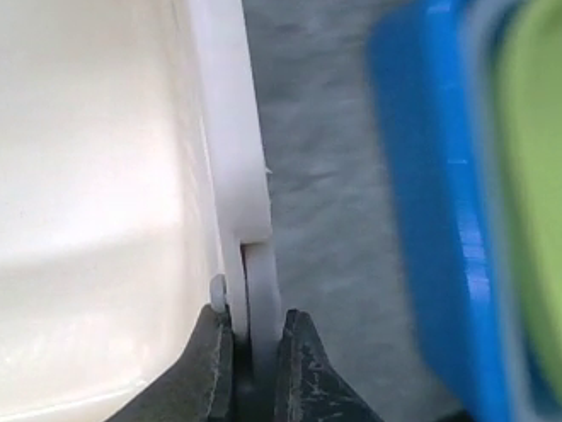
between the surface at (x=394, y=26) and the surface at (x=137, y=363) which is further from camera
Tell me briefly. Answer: The surface at (x=394, y=26), by depth.
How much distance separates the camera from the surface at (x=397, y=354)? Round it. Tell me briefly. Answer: About 46 centimeters.
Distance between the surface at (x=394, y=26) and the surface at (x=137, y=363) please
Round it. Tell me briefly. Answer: It's about 22 centimeters.
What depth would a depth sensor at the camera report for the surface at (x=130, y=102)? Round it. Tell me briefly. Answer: Close to 29 centimeters.
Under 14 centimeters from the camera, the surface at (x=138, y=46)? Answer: No.
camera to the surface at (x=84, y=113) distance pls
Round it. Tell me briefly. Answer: 29 centimeters from the camera.
